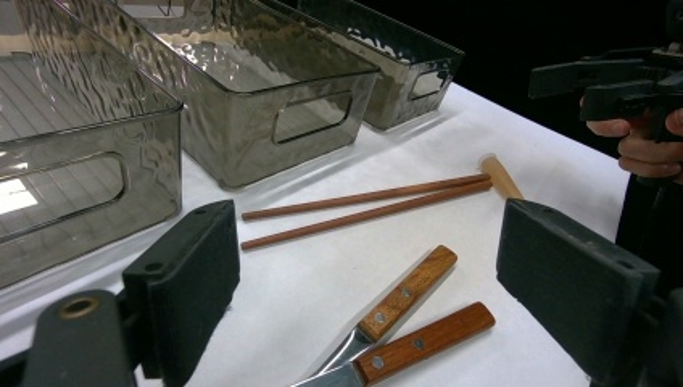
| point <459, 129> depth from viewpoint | 44 centimetres |
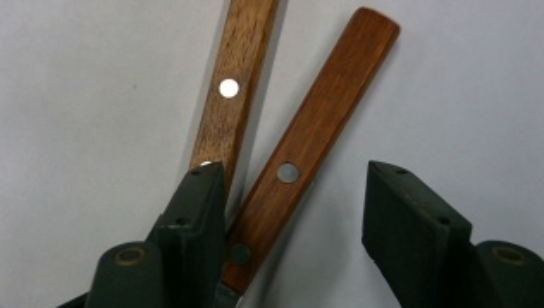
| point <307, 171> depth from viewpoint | 11 centimetres |
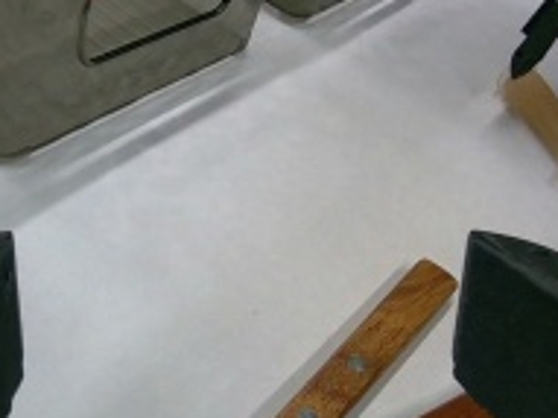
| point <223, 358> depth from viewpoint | 19 centimetres |
